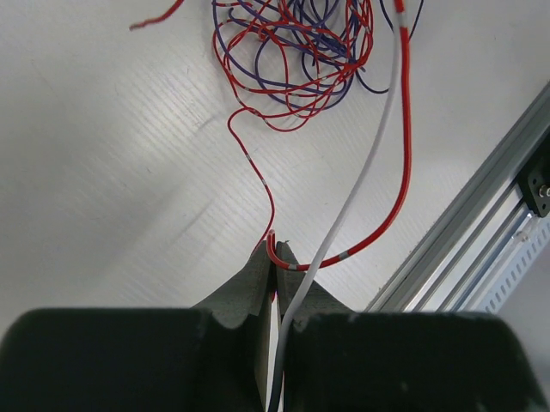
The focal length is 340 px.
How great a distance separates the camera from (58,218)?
0.180 metres

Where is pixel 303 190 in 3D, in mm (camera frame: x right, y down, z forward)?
(19, -15, 244)

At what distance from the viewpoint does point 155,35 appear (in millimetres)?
183

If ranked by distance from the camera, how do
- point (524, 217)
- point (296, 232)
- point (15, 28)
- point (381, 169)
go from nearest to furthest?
point (15, 28) < point (296, 232) < point (381, 169) < point (524, 217)

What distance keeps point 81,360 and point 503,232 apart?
0.427 meters

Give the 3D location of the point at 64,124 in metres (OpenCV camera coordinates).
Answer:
(-0.110, -0.045, 0.173)

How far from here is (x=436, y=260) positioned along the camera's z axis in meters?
0.326

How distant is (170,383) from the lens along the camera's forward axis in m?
0.030

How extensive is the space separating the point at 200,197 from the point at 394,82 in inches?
6.69

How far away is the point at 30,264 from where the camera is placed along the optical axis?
179mm

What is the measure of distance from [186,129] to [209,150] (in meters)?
0.019

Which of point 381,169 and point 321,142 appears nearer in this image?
point 321,142

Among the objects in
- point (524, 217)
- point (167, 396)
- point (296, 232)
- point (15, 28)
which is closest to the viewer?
point (167, 396)

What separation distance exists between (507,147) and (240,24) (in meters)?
0.298

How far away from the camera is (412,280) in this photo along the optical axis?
0.318 metres

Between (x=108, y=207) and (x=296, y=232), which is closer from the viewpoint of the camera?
(x=108, y=207)

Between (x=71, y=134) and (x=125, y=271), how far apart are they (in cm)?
8.2

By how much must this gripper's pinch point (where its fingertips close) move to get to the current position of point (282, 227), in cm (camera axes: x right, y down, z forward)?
(0.5, -0.5, 9.3)

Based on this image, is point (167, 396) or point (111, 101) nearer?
point (167, 396)

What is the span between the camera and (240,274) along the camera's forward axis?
0.105 m

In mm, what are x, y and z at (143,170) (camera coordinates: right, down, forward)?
(-77, -24, 194)

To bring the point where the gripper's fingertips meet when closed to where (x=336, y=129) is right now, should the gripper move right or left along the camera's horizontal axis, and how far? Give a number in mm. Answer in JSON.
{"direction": "right", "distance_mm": 45}

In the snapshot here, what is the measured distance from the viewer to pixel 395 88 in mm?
257

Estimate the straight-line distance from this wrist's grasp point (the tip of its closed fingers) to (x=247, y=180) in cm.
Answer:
8.5

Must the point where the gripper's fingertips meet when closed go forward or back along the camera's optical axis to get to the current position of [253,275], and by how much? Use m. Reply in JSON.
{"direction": "back", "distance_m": 0.046}

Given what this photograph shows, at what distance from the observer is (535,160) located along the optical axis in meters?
0.354

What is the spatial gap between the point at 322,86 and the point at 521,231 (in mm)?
303
